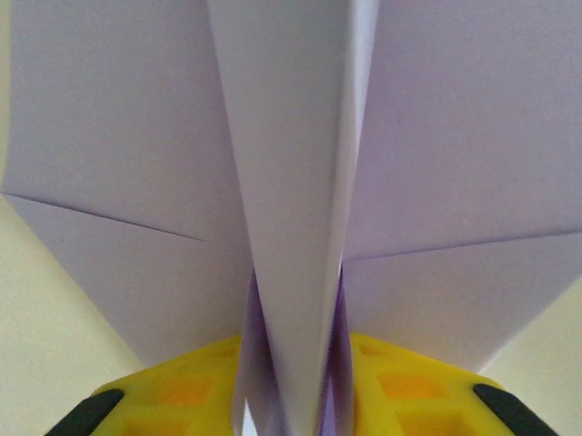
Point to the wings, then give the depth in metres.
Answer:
[127, 163], 0.085 metres

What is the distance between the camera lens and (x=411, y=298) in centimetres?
9.5

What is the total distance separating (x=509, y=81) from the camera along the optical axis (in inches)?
3.27

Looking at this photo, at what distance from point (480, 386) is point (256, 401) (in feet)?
0.149

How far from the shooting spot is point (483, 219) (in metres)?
0.091

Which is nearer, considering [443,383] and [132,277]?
[443,383]

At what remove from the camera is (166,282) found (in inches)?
3.66

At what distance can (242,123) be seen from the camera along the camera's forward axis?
0.264 ft

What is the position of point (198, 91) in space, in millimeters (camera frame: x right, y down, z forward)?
(-21, -29, 81)

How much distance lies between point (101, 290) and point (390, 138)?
0.083m

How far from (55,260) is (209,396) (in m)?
0.059

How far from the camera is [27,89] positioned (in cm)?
8.1

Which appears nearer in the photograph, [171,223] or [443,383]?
[443,383]

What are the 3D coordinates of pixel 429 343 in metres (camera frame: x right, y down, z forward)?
(0.038, 0.035, 0.099)

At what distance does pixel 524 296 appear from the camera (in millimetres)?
96

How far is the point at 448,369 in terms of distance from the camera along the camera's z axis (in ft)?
0.228

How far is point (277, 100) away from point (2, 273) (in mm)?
85

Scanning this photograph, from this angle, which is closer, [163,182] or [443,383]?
[443,383]
